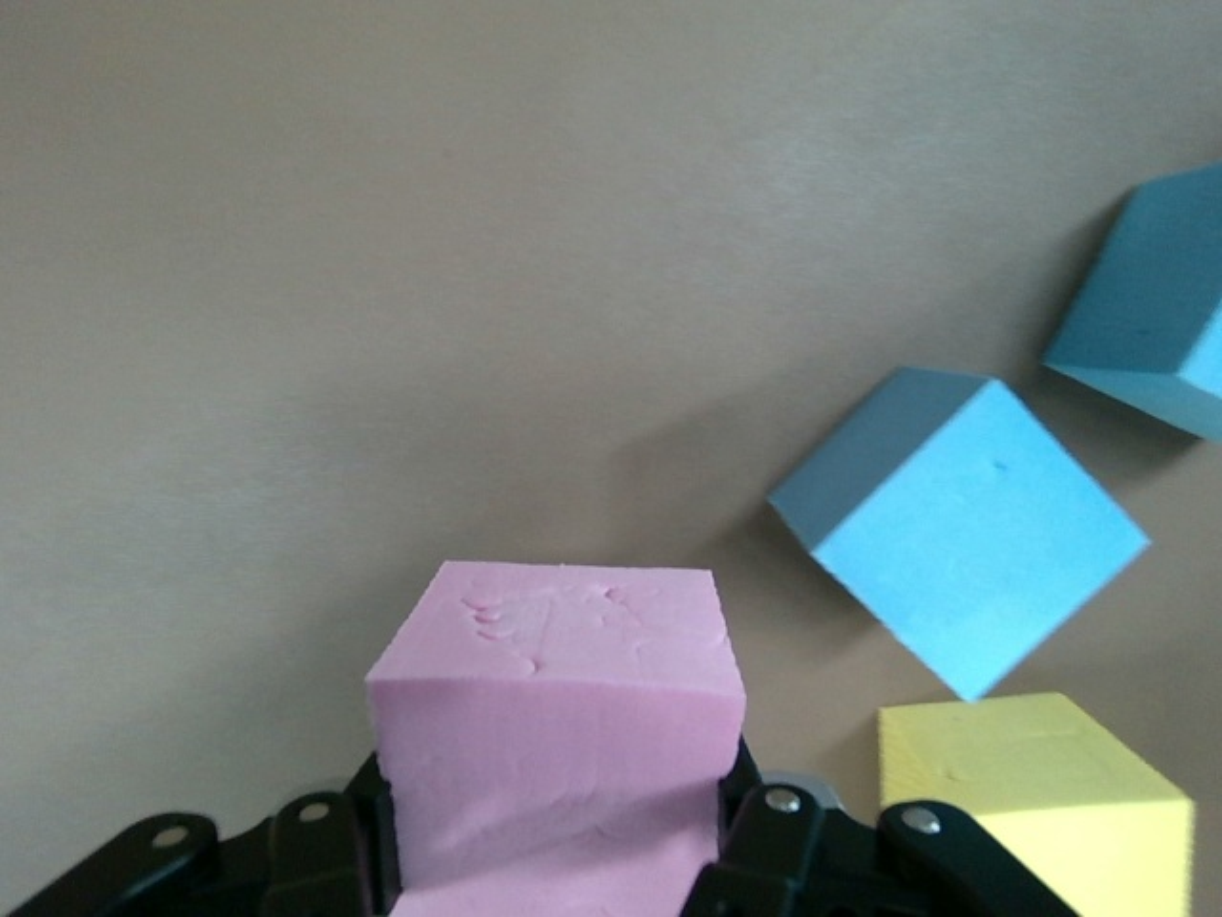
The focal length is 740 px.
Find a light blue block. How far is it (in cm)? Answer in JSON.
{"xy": [948, 511], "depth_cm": 18.4}
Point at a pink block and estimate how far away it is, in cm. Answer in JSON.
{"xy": [558, 705], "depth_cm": 12.2}
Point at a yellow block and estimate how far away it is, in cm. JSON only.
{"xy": [1096, 822], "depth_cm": 20.1}
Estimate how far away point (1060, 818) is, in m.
0.201
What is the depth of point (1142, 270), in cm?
20.4
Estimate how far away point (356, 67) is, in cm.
21.6
